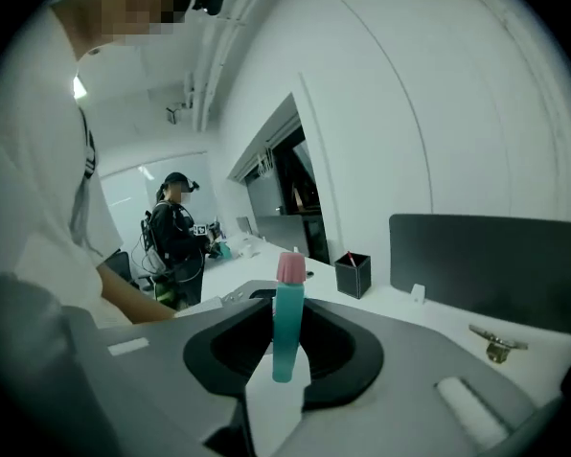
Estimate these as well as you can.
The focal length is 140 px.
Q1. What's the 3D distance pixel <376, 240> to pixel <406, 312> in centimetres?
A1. 38.7 cm

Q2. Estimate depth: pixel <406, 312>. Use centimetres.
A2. 28.7 cm

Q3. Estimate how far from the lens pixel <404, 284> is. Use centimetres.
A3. 33.3 cm

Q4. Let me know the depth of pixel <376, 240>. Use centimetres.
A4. 61.7 cm

